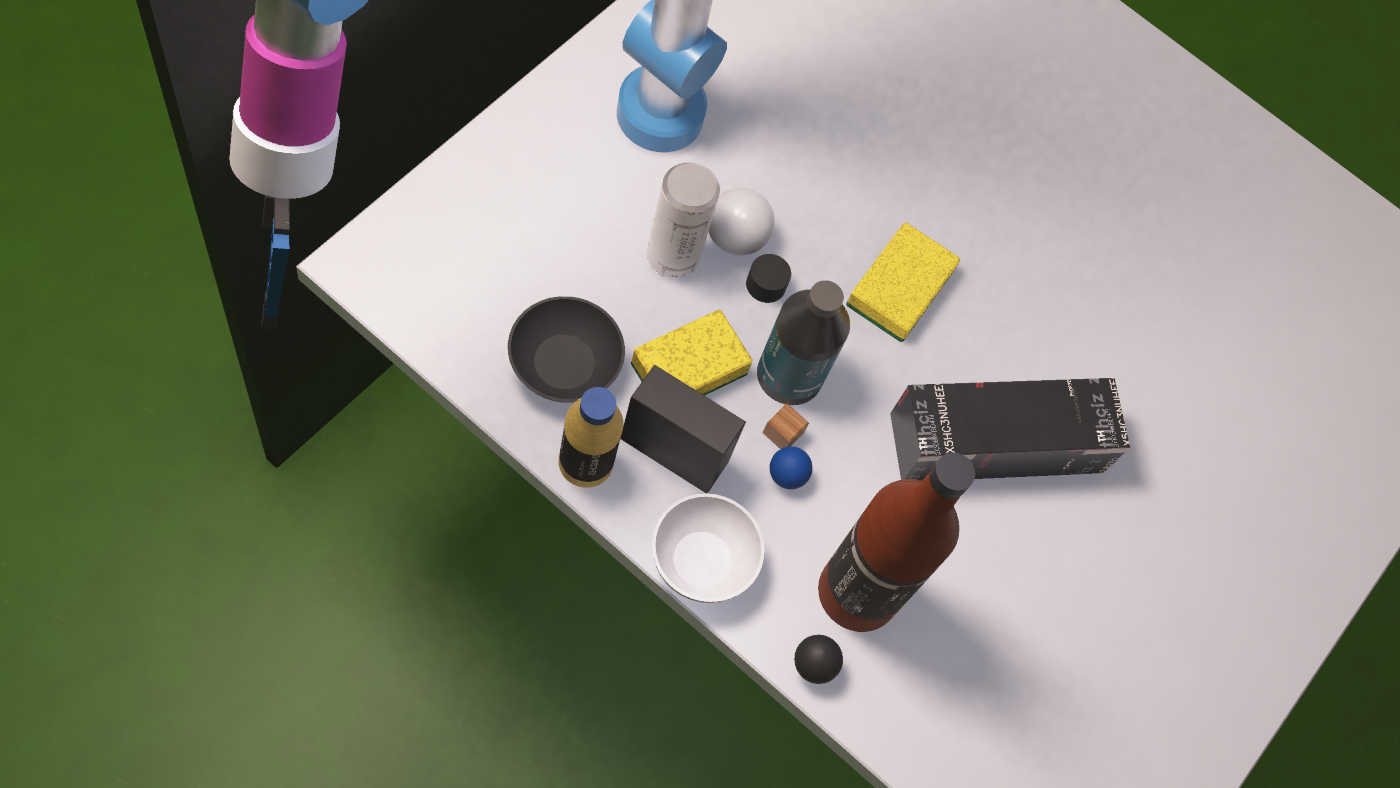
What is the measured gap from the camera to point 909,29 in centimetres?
169.6

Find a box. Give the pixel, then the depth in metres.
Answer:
[681,428], 1.357 metres

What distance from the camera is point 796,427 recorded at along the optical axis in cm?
144.9

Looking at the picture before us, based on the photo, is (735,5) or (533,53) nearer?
(735,5)

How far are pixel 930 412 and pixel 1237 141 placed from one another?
1.786ft

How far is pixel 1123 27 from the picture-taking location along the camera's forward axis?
1741 mm

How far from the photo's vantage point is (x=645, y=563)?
1.403m

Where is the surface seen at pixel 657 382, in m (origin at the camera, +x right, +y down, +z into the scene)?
(-0.037, -0.010, 1.371)

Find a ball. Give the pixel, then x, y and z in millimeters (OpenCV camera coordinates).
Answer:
(818, 659), at (102, 229, 1347)

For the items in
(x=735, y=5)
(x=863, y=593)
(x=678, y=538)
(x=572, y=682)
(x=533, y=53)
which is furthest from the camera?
(x=572, y=682)

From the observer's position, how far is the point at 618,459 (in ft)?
4.727

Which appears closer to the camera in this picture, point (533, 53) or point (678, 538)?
point (678, 538)

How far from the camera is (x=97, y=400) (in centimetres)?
213.2

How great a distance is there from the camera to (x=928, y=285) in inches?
60.40

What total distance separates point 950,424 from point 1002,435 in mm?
49

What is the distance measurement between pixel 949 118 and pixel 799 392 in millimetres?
388

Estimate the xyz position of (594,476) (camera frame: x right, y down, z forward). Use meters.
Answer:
(-0.095, 0.074, 1.401)

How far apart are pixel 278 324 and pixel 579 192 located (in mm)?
473

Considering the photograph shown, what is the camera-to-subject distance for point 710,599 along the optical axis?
1357 millimetres
